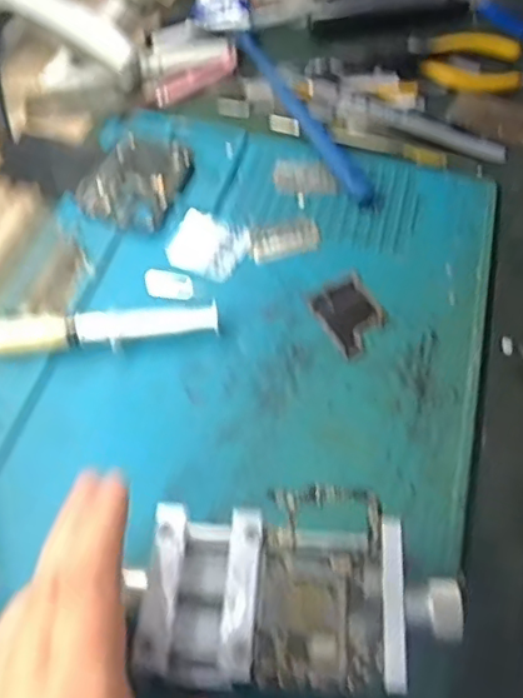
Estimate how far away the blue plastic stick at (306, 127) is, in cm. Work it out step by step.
Endpoints: (239, 34), (373, 206)
Physical size: about 14.1 cm
Apparent size = sqrt((373 - 239)^2 + (206 - 34)^2) = 218 px
Focal length: about 700 px
Depth = focal length * physical size / apparent size = 700 * 14.1 / 218 = 45.3 cm
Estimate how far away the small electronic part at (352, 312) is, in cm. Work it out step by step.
Endpoints: (316, 292), (363, 353)
Physical size: about 4.0 cm
Apparent size = sqrt((363 - 316)^2 + (353 - 292)^2) = 77 px
Depth = focal length * physical size / apparent size = 700 * 4.0 / 77 = 36.4 cm
